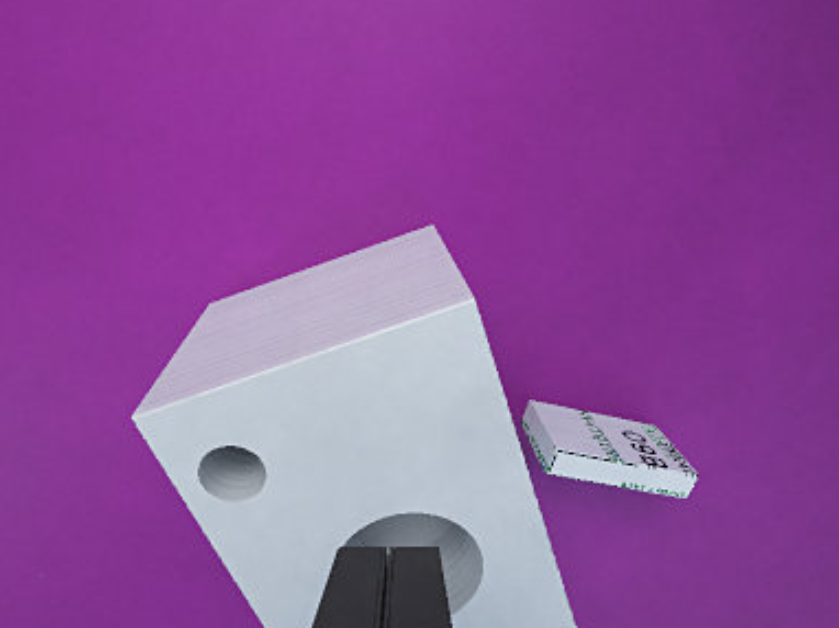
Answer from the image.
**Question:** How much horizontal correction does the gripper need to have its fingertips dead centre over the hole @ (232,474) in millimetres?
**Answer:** 36 mm

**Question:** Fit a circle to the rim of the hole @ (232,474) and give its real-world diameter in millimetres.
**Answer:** 15 mm

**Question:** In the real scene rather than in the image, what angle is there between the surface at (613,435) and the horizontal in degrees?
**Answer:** 90°

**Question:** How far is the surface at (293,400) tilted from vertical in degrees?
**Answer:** 90°

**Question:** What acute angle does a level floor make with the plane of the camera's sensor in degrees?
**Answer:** 21°

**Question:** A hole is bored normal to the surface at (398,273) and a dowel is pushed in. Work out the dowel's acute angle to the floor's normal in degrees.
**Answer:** 90°

